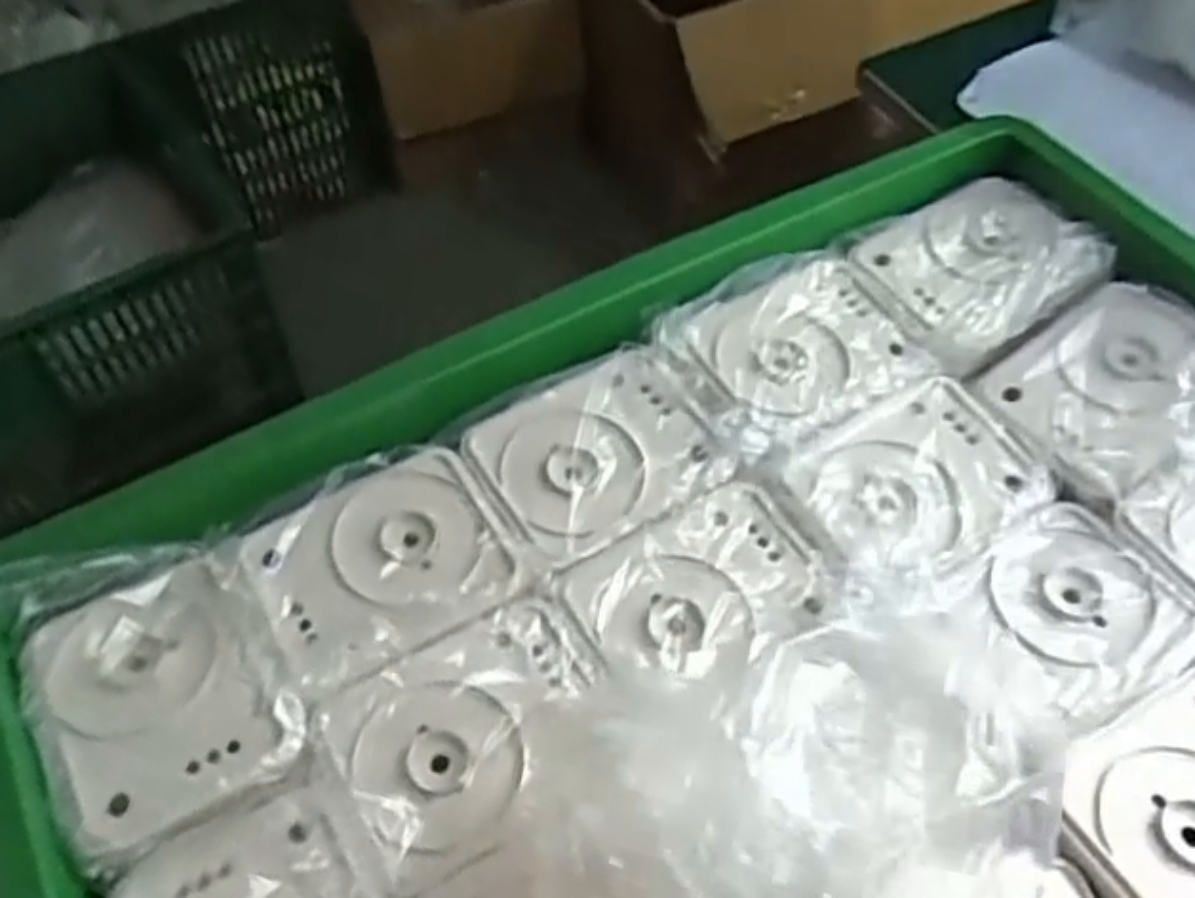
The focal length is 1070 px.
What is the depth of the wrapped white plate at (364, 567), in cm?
52.2
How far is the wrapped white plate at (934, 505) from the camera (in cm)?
54.9
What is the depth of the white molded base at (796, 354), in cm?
59.8
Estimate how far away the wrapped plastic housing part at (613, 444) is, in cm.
56.7
